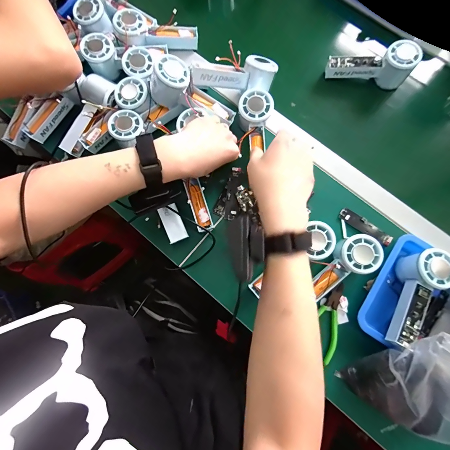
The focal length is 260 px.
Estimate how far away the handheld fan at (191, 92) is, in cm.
44.3
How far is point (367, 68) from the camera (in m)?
0.454
